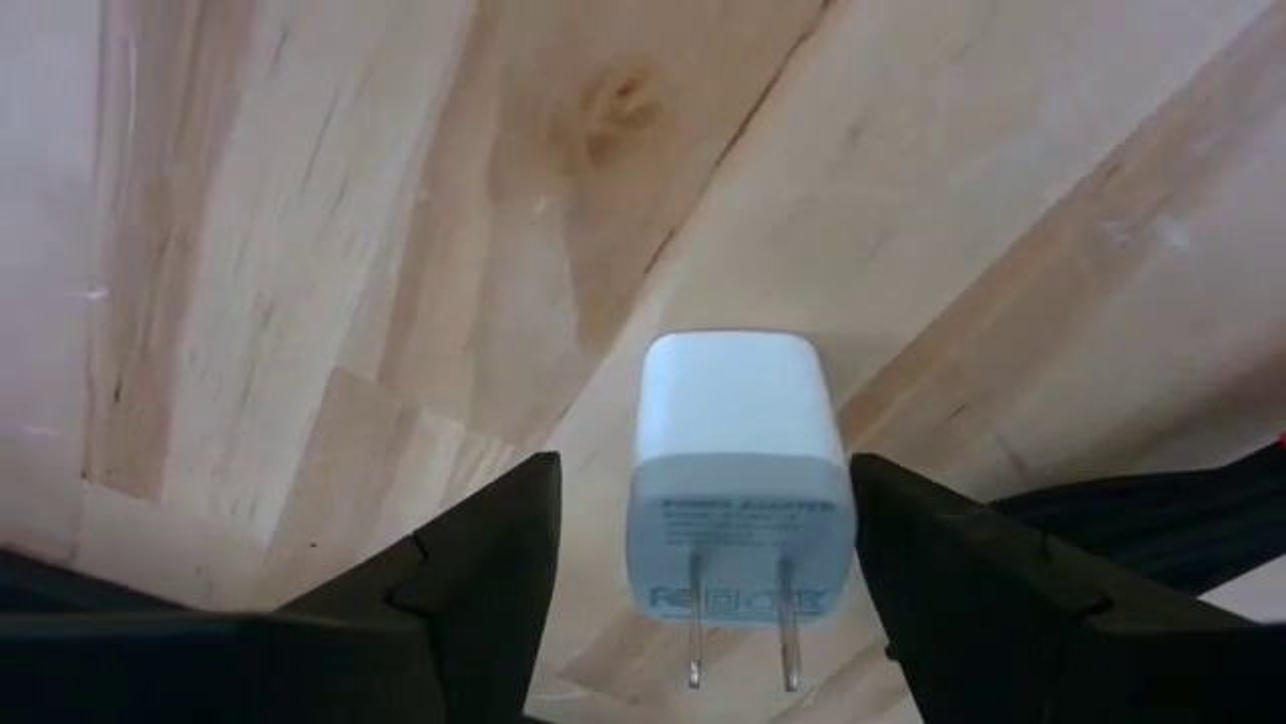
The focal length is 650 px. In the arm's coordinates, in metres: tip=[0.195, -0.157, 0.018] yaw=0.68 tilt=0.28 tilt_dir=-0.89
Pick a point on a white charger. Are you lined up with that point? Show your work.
White charger: pixel (732, 483)
Where the gripper would land: (708, 481)
Error right in the picture ≈ 0.001 m
Error up in the picture ≈ 0.016 m
Picture right, in the arm's axes = (cos(yaw), sin(yaw)) = (cos(0.68), sin(0.68)) = (0.778, 0.629)
Picture up, in the arm's axes = (-sin(yaw), cos(yaw)) = (-0.629, 0.778)
Move = error right * picture right + error up * picture up = 0.001 * (0.778, 0.629) + 0.016 * (-0.629, 0.778) = (-0.009, 0.013) m
Target = tip + move = (0.195, -0.157) + (-0.009, 0.013) = (0.186, -0.144) m
Length of the move = sqrt((-0.009)^2 + 0.013^2) = 0.016 m
Lined up (within 0.02 m)? 0.016 < 0.02, so yes
